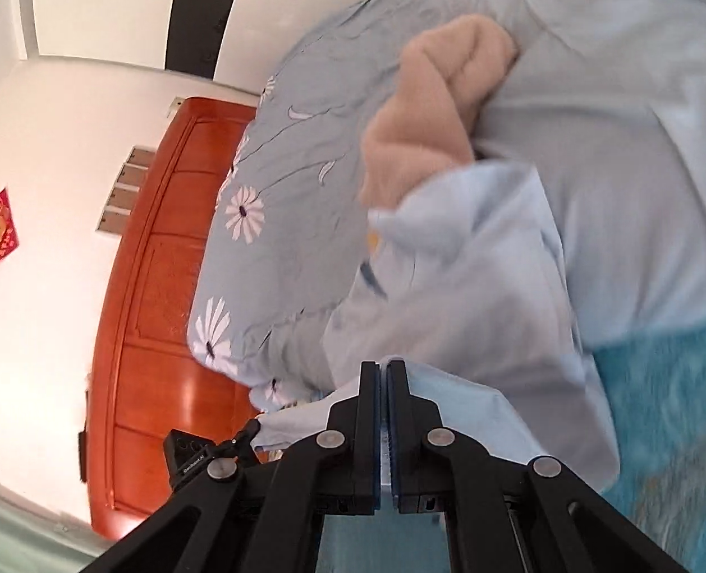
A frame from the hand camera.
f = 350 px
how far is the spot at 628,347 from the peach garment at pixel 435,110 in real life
9.8 inches.
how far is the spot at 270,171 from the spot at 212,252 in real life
10.4 inches.
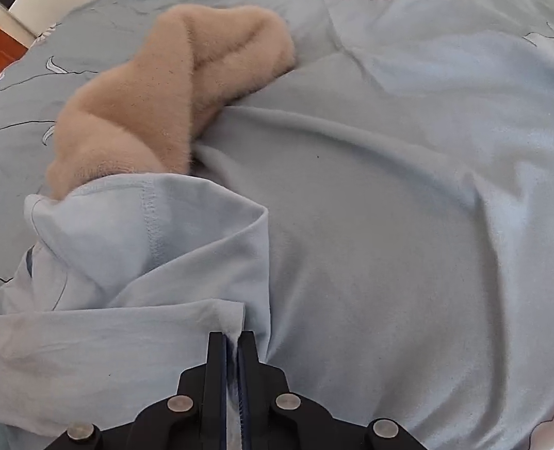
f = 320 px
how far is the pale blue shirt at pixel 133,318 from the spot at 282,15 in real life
16.0 inches.
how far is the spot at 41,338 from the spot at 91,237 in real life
2.7 inches.
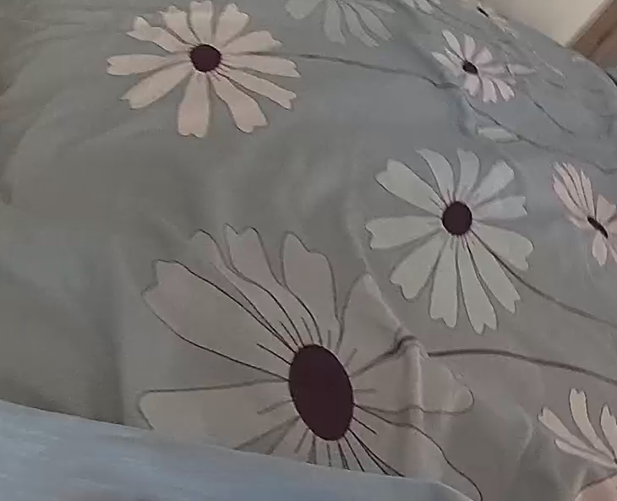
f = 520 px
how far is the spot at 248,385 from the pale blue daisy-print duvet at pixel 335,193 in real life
7.8 inches.
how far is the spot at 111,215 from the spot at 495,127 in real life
18.1 inches.
